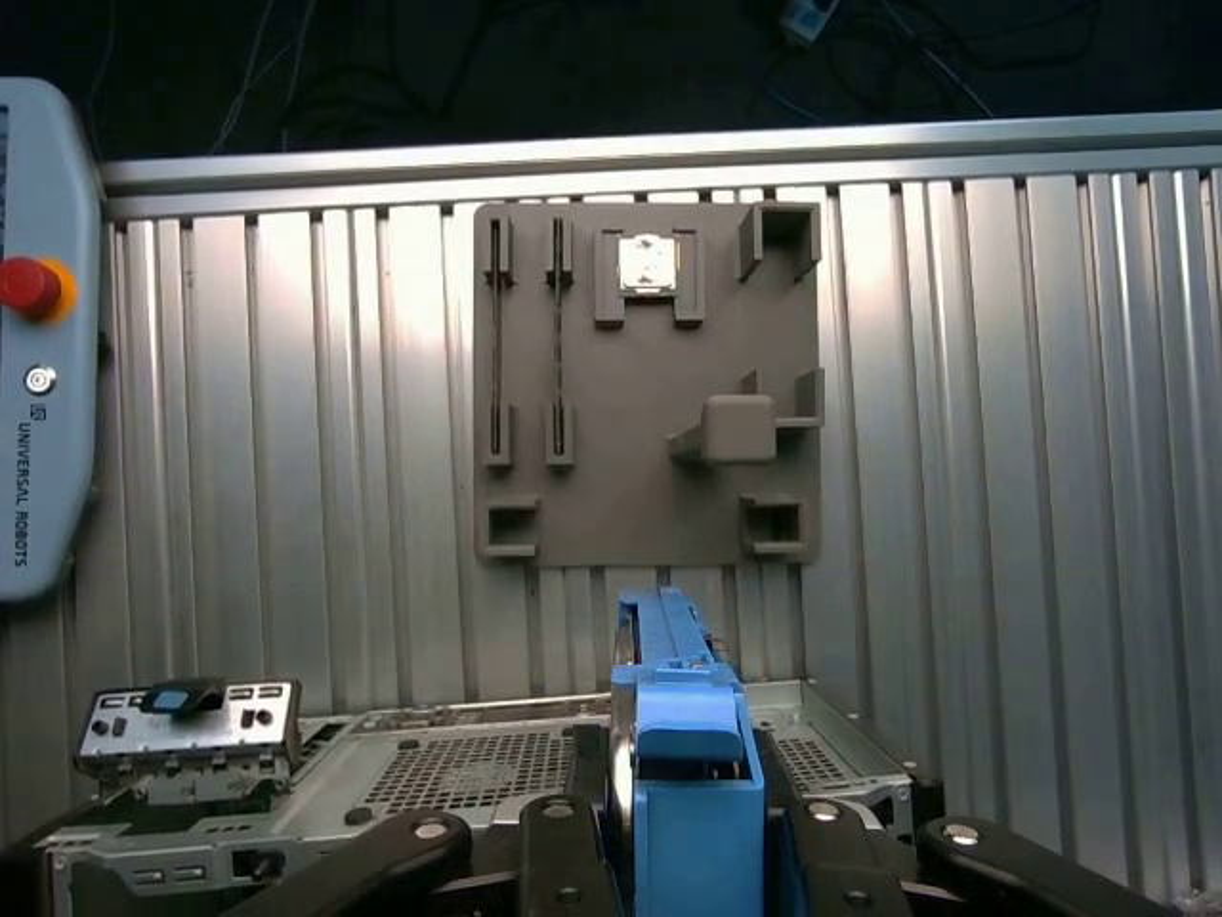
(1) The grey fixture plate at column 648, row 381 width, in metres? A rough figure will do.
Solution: 0.20 metres
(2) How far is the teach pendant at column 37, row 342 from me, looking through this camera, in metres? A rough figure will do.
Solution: 0.42 metres
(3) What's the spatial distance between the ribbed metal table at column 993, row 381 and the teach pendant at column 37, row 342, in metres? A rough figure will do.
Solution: 0.56 metres
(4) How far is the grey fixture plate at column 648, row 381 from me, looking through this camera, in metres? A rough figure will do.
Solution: 0.45 metres
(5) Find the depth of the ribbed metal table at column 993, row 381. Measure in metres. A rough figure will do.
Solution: 0.46 metres
